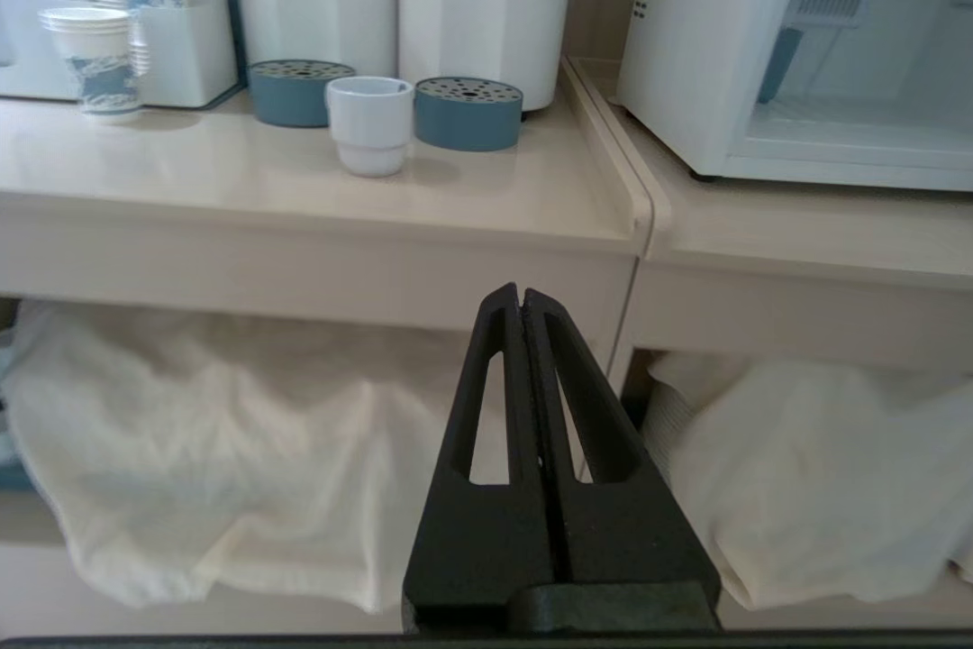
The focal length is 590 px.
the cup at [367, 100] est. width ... 71 millimetres.
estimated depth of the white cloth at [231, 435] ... 736 millimetres.
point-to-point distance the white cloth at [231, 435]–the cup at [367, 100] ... 461 millimetres.
